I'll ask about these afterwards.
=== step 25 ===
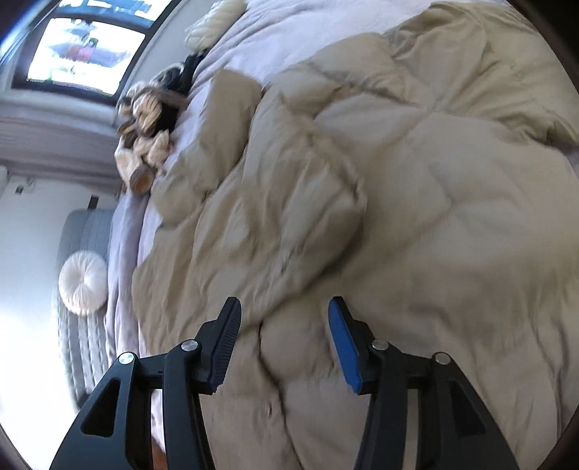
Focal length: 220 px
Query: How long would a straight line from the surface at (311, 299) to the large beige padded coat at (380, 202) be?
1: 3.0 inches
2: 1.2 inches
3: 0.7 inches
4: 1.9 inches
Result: 1
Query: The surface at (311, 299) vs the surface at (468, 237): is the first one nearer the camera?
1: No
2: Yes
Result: 1
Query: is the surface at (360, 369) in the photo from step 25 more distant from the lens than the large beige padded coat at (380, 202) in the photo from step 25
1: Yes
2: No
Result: 2
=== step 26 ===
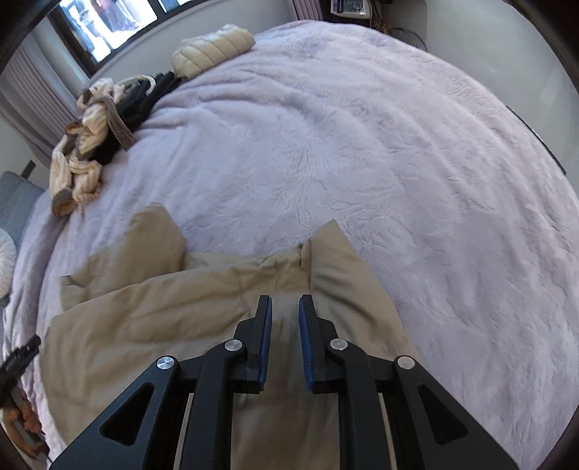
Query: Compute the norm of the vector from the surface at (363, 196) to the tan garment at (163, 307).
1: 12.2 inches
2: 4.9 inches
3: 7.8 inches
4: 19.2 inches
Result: 3
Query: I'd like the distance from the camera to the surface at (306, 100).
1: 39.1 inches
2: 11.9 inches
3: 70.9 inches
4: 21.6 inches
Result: 2
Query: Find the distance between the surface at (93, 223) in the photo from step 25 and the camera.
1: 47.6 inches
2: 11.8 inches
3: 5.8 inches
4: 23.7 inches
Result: 1
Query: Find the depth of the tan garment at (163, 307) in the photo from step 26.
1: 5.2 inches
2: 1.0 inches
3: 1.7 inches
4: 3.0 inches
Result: 1
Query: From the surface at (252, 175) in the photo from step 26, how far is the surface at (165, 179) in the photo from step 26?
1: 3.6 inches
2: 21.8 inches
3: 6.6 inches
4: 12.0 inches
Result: 3
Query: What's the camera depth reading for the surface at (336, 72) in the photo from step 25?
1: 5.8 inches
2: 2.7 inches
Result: 1
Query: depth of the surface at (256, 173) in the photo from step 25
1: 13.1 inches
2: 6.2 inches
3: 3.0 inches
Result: 2
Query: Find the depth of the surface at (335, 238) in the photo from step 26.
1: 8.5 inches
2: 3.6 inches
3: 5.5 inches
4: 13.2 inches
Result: 3
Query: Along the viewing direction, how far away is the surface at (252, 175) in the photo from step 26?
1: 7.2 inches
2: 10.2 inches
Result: 2
